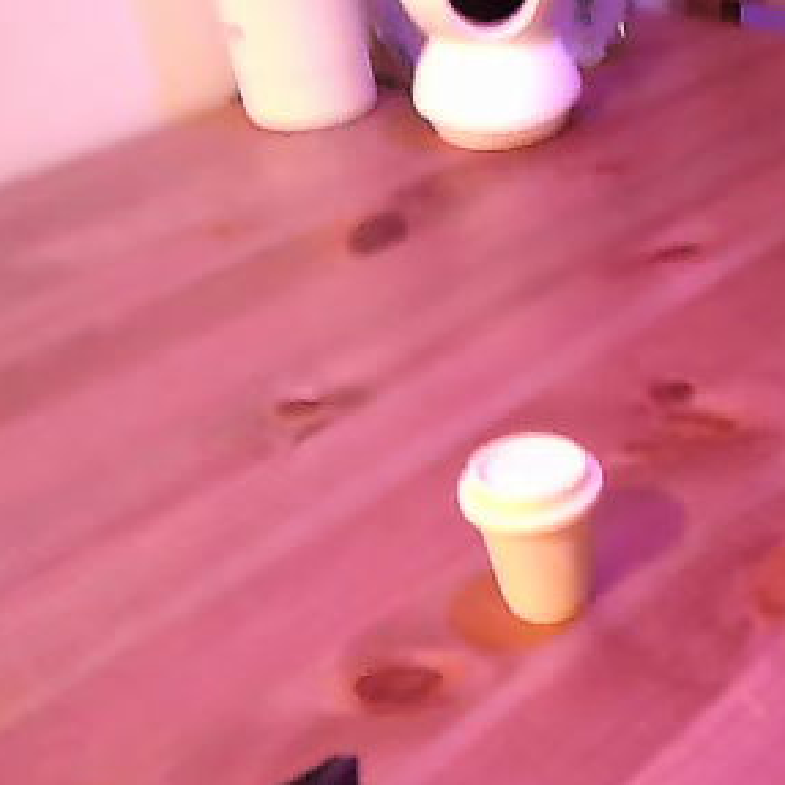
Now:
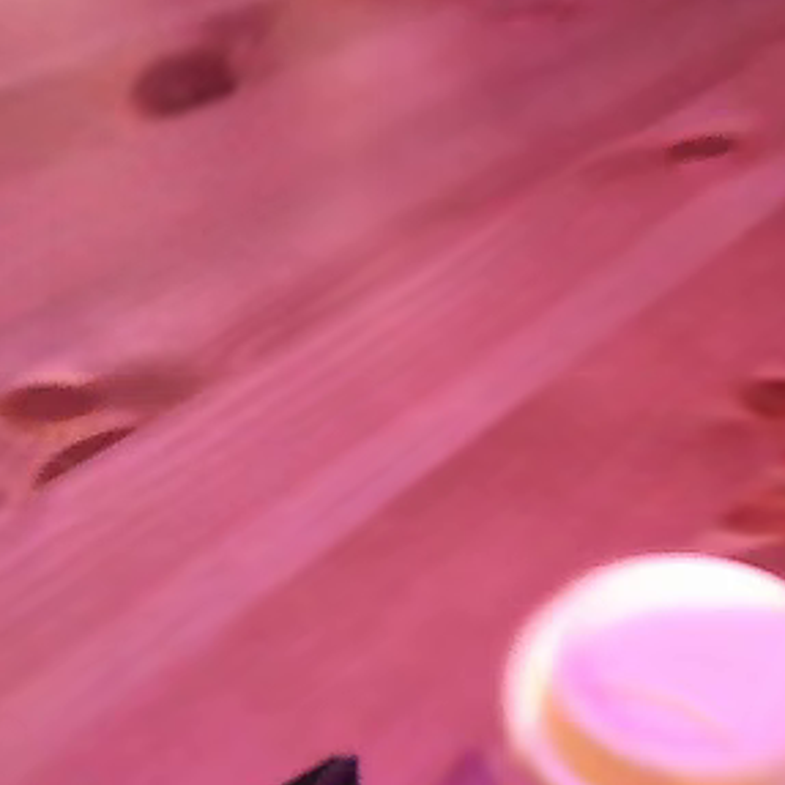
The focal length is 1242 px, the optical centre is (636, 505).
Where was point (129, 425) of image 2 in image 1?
[337, 415]
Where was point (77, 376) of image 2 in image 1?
[312, 394]
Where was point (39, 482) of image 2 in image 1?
[294, 442]
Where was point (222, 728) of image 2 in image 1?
[369, 535]
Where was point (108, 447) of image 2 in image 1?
[326, 426]
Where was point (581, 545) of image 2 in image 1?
hidden
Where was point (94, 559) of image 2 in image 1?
[317, 472]
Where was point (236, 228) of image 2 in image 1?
[398, 315]
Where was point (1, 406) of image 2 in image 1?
[275, 409]
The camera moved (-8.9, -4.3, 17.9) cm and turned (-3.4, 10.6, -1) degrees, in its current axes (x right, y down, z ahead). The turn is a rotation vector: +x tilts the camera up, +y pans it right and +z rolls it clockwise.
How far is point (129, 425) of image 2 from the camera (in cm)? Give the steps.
In image 1: (337, 415)
Lens distortion: small
With the camera's turn undone = (337, 415) rotated by (3.4, -10.6, 1) degrees = (79, 324)
Shift in y = 324 - 425 = -101 px
Pixels from centre = 324 - 505 = -181 px
Depth = (focal length * move down - pixels from centre * move ahead) / shift = (1242 * (-4.3) - (-181) * 17.9) / (-101) = (-5340.6 - (-3239.9)) / (-101) = -2100.7 / (-101) = 20.8 cm
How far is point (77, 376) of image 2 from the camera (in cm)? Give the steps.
In image 1: (312, 394)
Lens distortion: small
With the camera's turn undone = (312, 394) rotated by (3.4, -10.6, 1) degrees = (50, 300)
Shift in y = 300 - 376 = -76 px
Pixels from centre = 300 - 505 = -205 px
Depth = (focal length * move down - pixels from centre * move ahead) / shift = (1242 * (-4.3) - (-205) * 17.9) / (-76) = (-5340.6 - (-3669.5)) / (-76) = -1671.1 / (-76) = 22.0 cm
